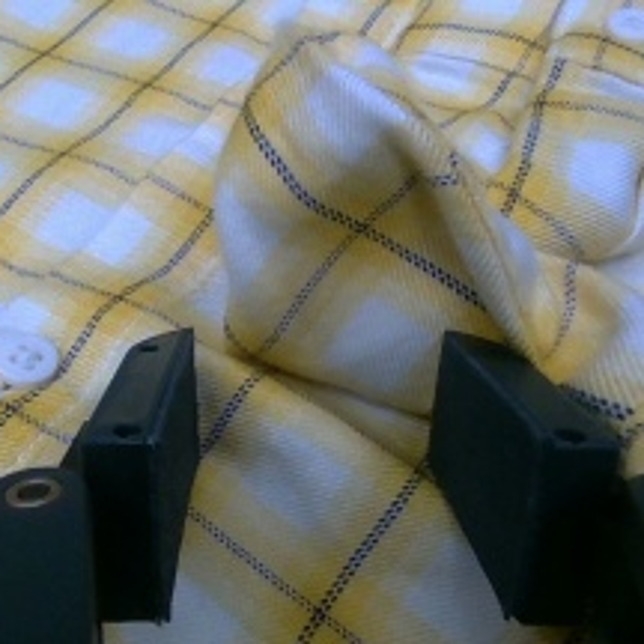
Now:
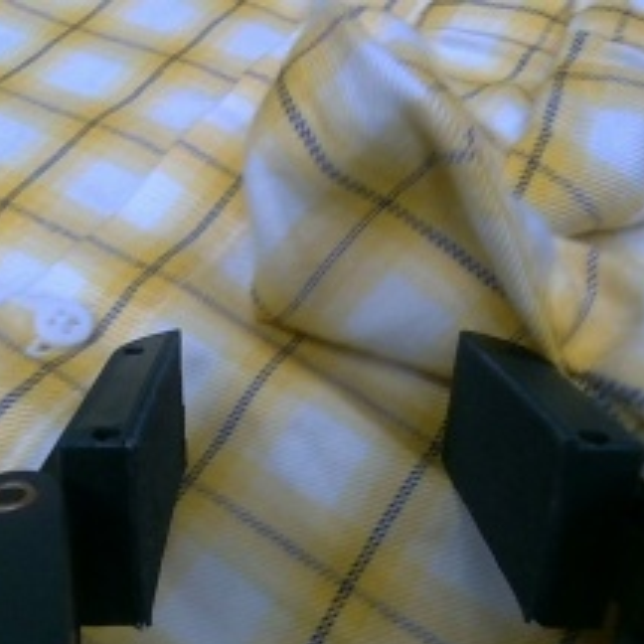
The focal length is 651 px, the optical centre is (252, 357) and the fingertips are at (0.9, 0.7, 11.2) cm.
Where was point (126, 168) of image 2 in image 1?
[95, 200]
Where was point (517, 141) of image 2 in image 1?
[497, 172]
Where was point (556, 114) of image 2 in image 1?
[536, 144]
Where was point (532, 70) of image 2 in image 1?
[510, 96]
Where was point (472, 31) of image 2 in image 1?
[449, 56]
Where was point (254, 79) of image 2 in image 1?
[227, 106]
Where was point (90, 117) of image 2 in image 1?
[60, 149]
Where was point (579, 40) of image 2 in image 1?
[558, 67]
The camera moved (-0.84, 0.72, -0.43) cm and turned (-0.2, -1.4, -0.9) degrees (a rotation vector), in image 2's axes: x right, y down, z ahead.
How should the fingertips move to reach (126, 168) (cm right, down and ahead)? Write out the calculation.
Same point in image 1: (95, 200)
Lens distortion: small
With the camera's turn undone = (95, 200) rotated by (0.2, 1.4, 0.9) degrees = (114, 196)
Parallax in y = 196 - 168 = 28 px
Pixels from centre = 196 - 357 = -161 px
Depth = (focal length * move down - pixels from centre * move ahead) / parallax = (651 * 0.72 - (-161) * (-0.43)) / 28 = (468.72 - 69.23) / 28 = 399.49 / 28 = 14.3 cm
Right of the camera = (x - centre x) * depth / focal length = (126 - 252) * 14.3 / 651 = -2.8 cm
Down from the camera = (y - centre y) * depth / focal length = (168 - 357) * 14.3 / 651 = -4.2 cm
Offset = (right, down, depth) - fingertips = (-2.8, -4.2, 14.3) - (0.9, 0.7, 11.2) = (-3.7, -4.9, 3.1) cm
Between the fingers? no
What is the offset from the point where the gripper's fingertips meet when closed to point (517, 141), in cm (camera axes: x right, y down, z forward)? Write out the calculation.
Same point in image 1: (497, 172)
Lens distortion: small
With the camera's turn undone = (497, 172) rotated by (0.2, 1.4, 0.9) degrees = (519, 172)
Parallax in y = 172 - 141 = 31 px
Pixels from centre = 172 - 357 = -185 px
Depth = (focal length * move down - pixels from centre * move ahead) / parallax = (651 * 0.72 - (-185) * (-0.43)) / 31 = (468.72 - 79.55) / 31 = 389.17 / 31 = 12.6 cm
Right of the camera = (x - centre x) * depth / focal length = (517 - 252) * 12.6 / 651 = 5.1 cm
Down from the camera = (y - centre y) * depth / focal length = (141 - 357) * 12.6 / 651 = -4.2 cm
Offset = (right, down, depth) - fingertips = (5.1, -4.2, 12.6) - (0.9, 0.7, 11.2) = (4.2, -4.9, 1.4) cm
Between the fingers? no
